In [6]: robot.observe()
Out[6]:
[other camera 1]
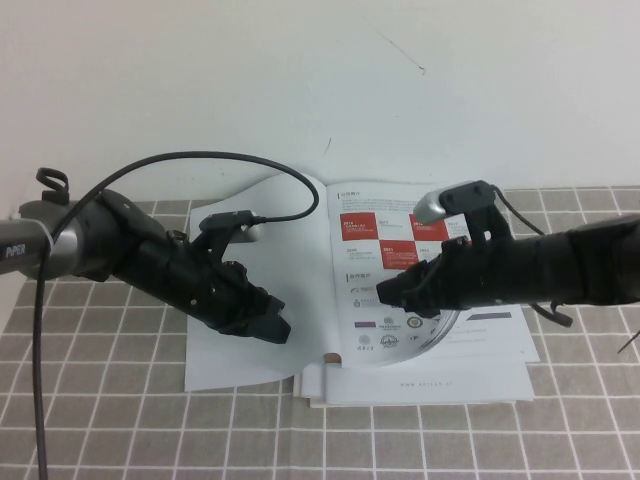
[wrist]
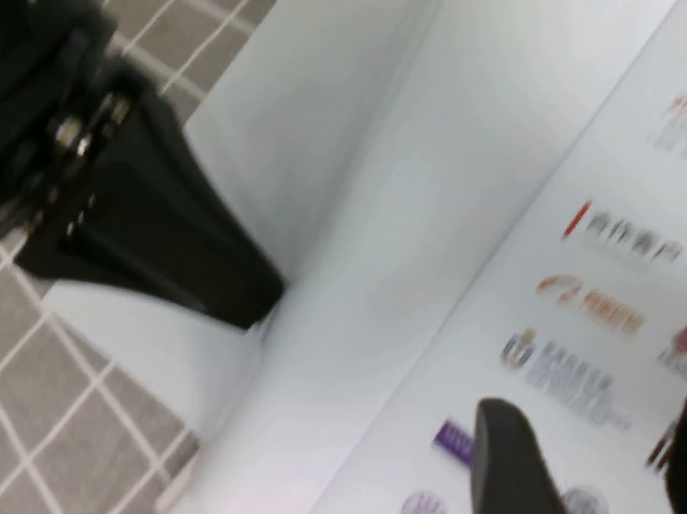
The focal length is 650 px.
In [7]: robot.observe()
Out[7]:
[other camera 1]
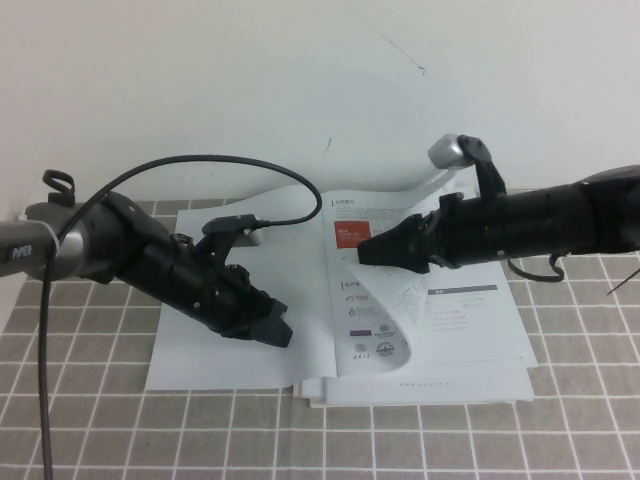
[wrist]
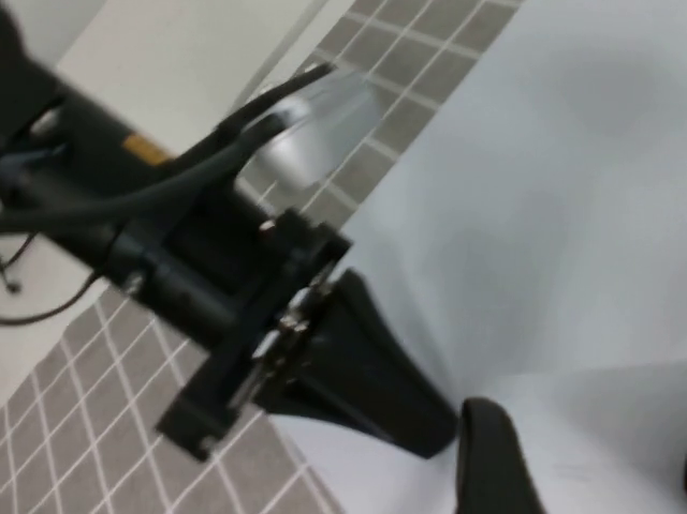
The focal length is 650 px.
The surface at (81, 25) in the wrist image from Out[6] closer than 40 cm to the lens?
yep
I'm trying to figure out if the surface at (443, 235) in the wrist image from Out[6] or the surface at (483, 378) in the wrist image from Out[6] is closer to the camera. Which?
the surface at (483, 378) in the wrist image from Out[6]
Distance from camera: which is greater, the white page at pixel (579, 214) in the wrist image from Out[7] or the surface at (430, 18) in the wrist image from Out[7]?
the surface at (430, 18) in the wrist image from Out[7]
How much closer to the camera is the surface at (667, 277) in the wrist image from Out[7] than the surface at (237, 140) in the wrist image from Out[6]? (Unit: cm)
8.2 cm
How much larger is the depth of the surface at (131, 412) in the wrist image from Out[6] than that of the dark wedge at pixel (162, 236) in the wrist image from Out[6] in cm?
5.5 cm
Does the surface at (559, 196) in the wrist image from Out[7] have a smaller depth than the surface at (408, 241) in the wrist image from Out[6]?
nope
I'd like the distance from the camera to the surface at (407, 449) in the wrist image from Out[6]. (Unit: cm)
17.4 cm
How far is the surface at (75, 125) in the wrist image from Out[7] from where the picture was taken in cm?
23.0 cm
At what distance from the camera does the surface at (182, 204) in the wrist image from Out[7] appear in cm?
21.9 cm
